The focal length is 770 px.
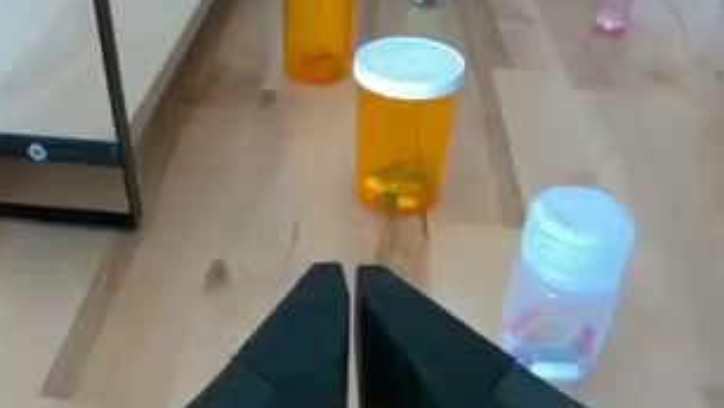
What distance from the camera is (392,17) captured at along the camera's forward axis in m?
0.469

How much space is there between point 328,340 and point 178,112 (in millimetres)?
296

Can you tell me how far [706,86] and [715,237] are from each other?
0.123 metres

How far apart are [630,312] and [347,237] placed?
10.5 cm

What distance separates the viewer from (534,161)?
347mm

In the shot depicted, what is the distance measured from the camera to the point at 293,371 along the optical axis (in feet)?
0.238

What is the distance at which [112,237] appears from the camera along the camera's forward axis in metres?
0.292

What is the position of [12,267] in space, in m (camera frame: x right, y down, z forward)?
(-0.130, 0.024, 0.274)

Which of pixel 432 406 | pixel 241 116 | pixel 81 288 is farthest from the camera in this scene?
pixel 241 116

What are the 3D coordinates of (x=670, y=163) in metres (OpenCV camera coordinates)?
(0.134, -0.018, 0.350)

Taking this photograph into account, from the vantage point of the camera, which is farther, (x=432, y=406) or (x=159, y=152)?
(x=159, y=152)

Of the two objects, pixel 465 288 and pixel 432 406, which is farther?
pixel 465 288

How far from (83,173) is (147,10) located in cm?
11.3

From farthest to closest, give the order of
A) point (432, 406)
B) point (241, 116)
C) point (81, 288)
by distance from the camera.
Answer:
point (241, 116) → point (81, 288) → point (432, 406)

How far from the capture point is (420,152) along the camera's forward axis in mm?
313

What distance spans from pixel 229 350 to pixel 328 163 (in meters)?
0.106

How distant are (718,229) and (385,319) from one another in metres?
0.269

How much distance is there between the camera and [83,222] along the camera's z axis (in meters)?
0.300

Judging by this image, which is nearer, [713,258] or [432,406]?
[432,406]

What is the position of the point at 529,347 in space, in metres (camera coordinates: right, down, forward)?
(0.055, 0.048, 0.264)

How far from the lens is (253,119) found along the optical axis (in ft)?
1.167

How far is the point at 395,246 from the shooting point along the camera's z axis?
298 millimetres

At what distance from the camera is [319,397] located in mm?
68
